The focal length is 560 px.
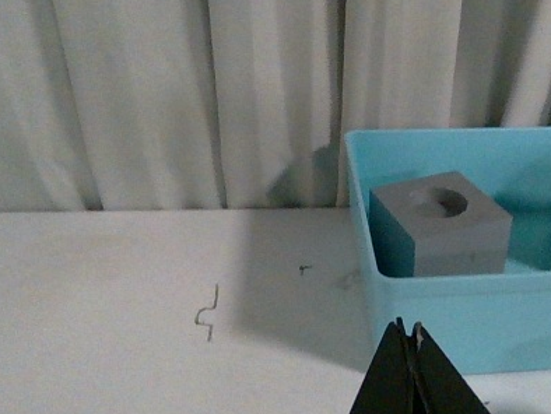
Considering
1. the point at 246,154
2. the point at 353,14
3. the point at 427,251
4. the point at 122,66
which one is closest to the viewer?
the point at 427,251

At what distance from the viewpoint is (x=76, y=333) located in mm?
484

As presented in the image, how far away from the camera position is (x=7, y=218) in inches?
25.82

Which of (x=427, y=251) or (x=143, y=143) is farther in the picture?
(x=143, y=143)

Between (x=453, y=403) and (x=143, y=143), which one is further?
(x=143, y=143)

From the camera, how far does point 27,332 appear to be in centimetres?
49.1

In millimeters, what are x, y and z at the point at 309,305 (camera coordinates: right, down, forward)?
(31, 87, 493)

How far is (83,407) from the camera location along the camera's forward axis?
41.7cm

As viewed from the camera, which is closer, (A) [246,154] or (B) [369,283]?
(B) [369,283]

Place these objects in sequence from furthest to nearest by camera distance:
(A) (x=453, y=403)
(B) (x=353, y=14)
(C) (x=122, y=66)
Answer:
1. (C) (x=122, y=66)
2. (B) (x=353, y=14)
3. (A) (x=453, y=403)

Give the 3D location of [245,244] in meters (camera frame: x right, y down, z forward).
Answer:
(-0.030, 0.038, 0.583)

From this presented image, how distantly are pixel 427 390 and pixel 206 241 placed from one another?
0.524 meters

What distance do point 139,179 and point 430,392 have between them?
22.57 inches

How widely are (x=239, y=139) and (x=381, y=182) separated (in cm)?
15.2

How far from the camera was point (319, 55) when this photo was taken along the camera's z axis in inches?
20.80

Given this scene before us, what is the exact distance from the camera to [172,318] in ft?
1.612

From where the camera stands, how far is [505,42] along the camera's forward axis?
0.527m

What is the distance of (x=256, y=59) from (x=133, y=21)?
0.114 metres

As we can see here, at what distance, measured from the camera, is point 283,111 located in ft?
1.842

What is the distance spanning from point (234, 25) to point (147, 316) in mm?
268

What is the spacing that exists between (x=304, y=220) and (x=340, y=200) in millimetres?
47

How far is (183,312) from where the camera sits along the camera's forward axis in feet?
1.632

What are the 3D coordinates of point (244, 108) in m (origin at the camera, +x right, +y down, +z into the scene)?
(-0.030, -0.097, 0.559)
